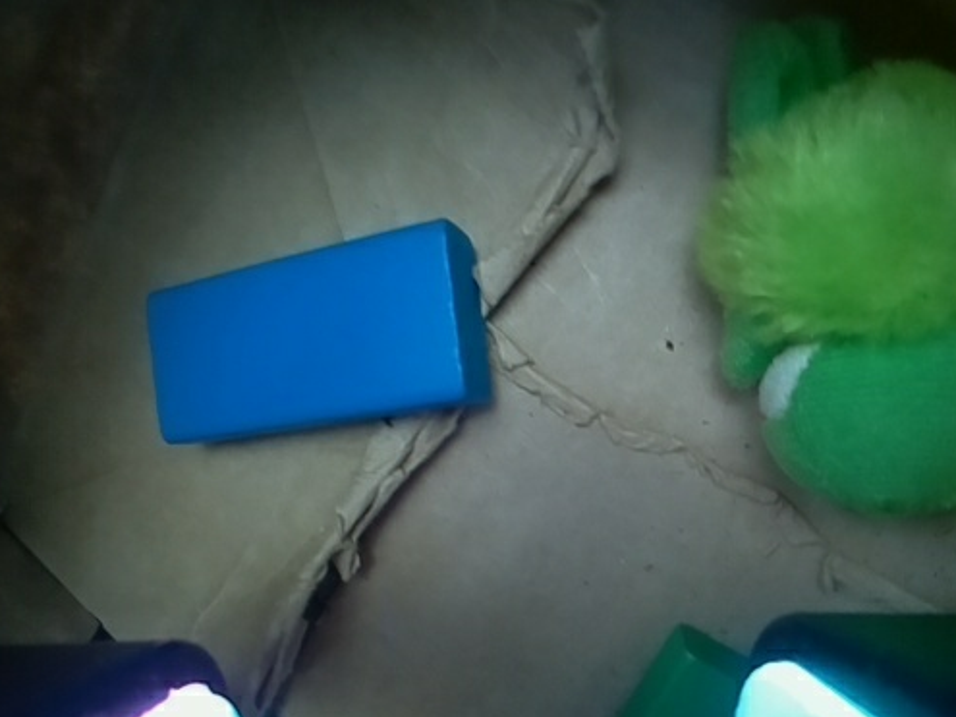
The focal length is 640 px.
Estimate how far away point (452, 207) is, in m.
0.124
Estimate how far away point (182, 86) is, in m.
0.137
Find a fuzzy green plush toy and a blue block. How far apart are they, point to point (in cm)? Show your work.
Fuzzy green plush toy: pixel (877, 227), depth ≈ 7.8 cm
Blue block: pixel (365, 327), depth ≈ 11.2 cm
Offset in the image plane ≈ 7.0 cm
Depth offset = 11.2 − 7.8 = 3.4 cm
Straight-line distance = √(offset in the image plane² + depth offset²) = √(7.0² + 3.4²) = 7.8 cm
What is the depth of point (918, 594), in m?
0.114
